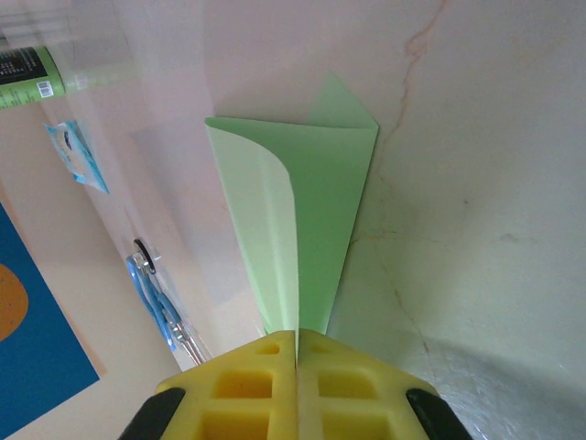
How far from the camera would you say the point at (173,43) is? The point at (173,43) sits about 138 millimeters away.
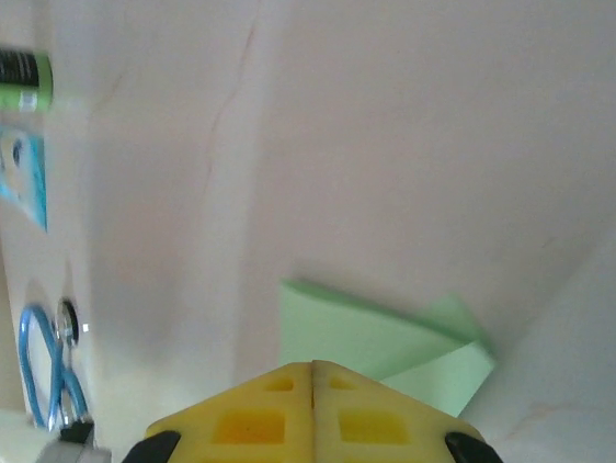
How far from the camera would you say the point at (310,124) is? The point at (310,124) sits about 159 millimeters away.
